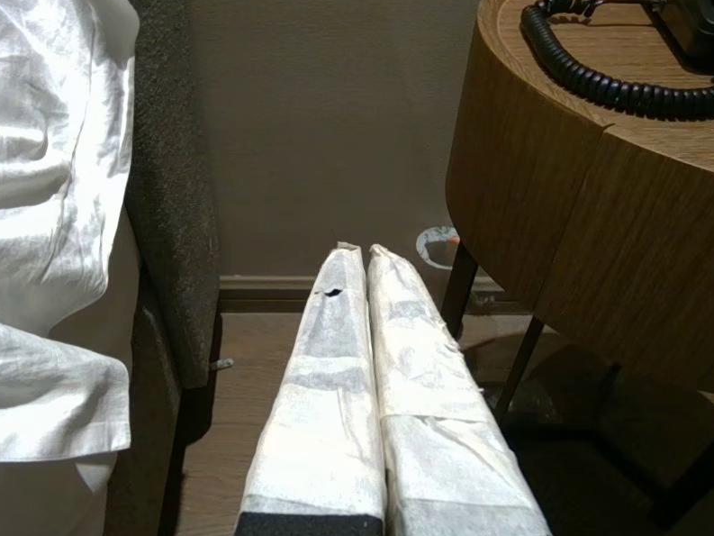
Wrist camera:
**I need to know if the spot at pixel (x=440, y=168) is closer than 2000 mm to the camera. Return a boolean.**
true

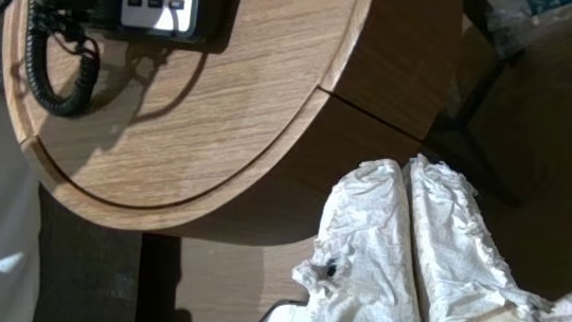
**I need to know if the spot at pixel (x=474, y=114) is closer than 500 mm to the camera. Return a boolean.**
false

